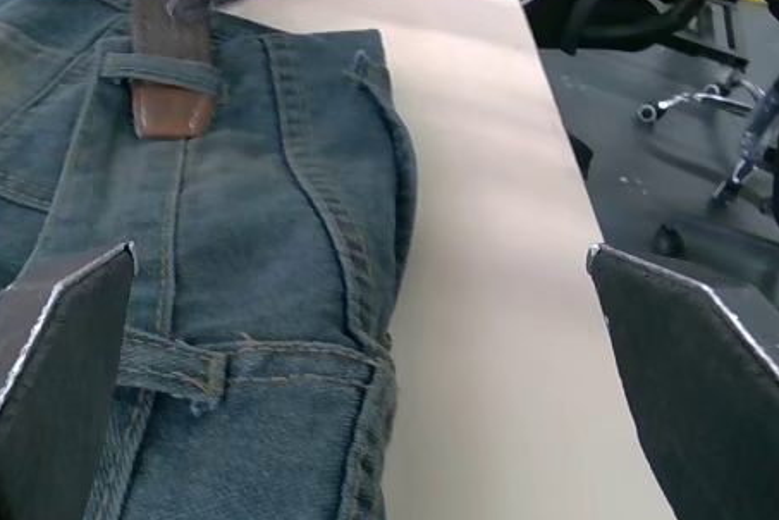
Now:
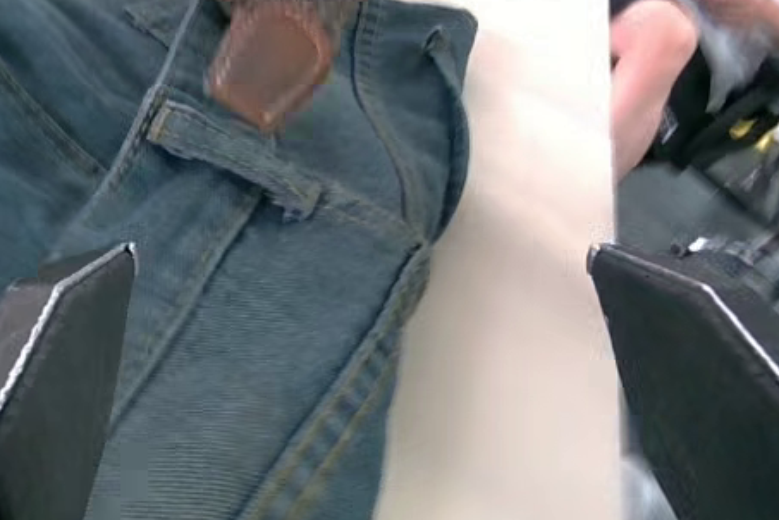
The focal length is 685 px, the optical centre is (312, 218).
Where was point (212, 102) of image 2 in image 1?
hidden
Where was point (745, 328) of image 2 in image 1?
on the gripper
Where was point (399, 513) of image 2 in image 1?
out of view
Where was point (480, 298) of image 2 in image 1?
[468, 370]
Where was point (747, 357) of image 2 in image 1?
on the gripper
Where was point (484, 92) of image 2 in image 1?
[397, 97]
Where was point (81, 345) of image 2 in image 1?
on the gripper
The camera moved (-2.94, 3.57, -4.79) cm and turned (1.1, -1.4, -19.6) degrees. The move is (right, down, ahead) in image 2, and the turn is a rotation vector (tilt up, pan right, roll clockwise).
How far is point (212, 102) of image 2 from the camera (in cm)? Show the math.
Match in image 1: hidden, so can't triangulate
Depth by eye ≈ 22.0 cm
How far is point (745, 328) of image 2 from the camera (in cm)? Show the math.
Match in image 1: it moves with the camera, so can't triangulate
Depth by eye ≈ 7.1 cm
